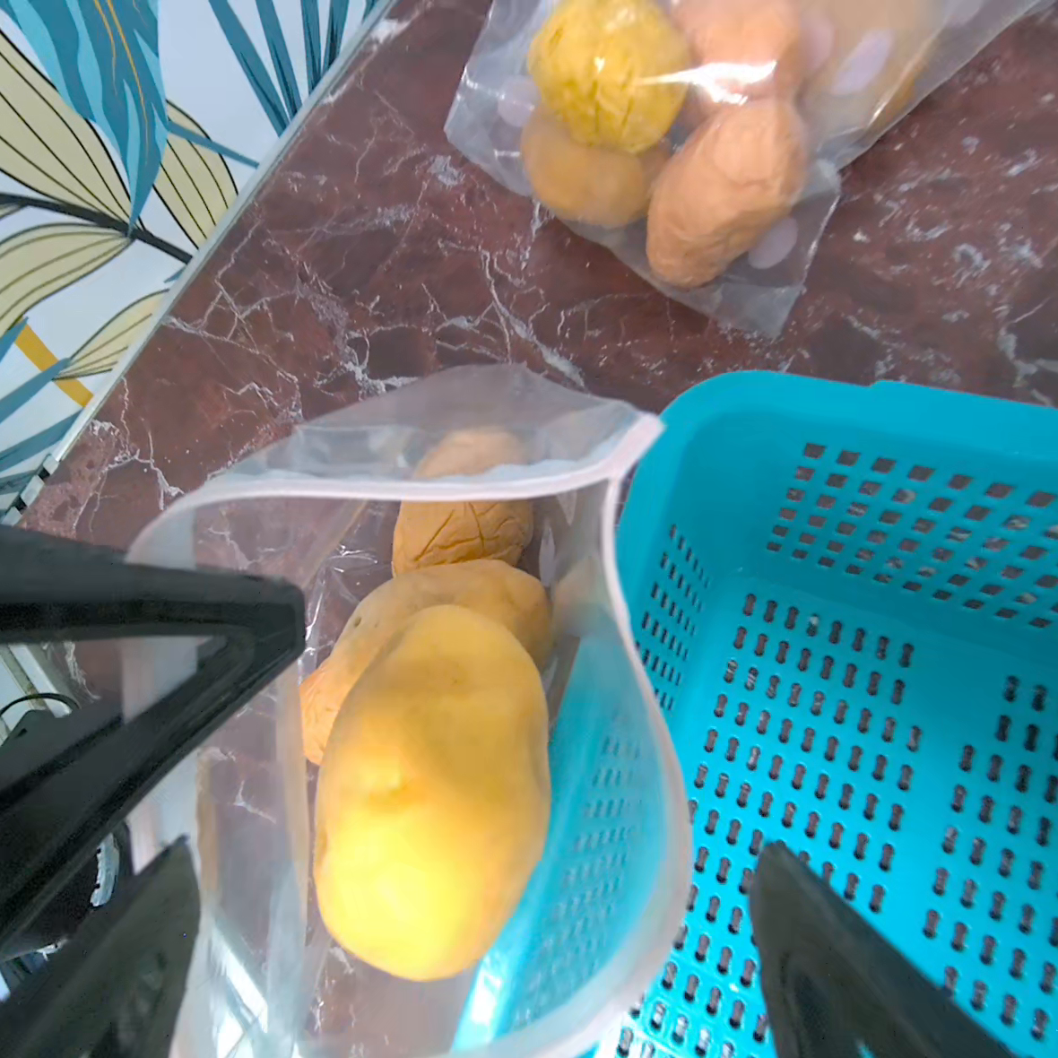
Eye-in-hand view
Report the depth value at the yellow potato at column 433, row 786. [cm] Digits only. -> 15.1
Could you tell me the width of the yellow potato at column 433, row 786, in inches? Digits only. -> 2.4
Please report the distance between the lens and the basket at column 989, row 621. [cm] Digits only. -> 24.2
